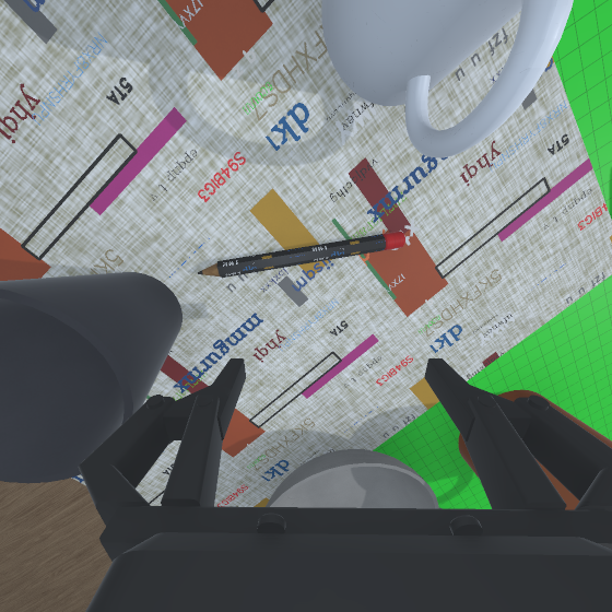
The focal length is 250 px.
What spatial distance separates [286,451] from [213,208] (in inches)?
7.63

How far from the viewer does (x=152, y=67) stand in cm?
12.3

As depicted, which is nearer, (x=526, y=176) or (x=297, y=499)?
(x=526, y=176)

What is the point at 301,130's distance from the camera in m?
0.138

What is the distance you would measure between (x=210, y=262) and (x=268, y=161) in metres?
0.068

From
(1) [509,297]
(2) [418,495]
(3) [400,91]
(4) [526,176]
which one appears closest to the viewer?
(3) [400,91]

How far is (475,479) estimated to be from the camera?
0.818 ft

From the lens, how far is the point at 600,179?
0.550 ft

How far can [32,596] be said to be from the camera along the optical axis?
1098 mm

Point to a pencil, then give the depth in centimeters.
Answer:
[305, 255], 15.0 centimeters

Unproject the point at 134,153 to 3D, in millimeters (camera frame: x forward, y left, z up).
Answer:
(134, 91, 82)

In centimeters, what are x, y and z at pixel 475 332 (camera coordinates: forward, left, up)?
(19.2, -13.1, -2.1)

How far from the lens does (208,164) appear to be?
139 millimetres

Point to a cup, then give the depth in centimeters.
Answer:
(68, 373), 13.1 centimeters

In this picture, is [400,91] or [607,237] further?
[607,237]

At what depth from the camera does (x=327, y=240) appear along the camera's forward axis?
0.159 m

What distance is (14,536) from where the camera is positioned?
38.67 inches

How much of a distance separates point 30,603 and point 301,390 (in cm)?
198.2

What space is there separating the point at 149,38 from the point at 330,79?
9.0 cm
